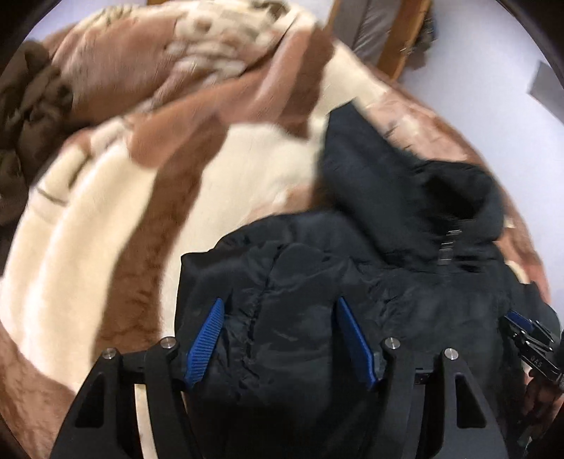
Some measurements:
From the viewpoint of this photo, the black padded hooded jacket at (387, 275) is 141 millimeters away.
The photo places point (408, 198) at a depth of 183 millimeters.
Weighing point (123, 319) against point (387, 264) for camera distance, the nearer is point (123, 319).
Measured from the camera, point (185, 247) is 182 millimeters away.
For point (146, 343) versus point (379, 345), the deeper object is point (146, 343).
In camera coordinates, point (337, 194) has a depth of 190 millimeters.
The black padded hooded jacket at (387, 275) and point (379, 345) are 84 millimeters apart.
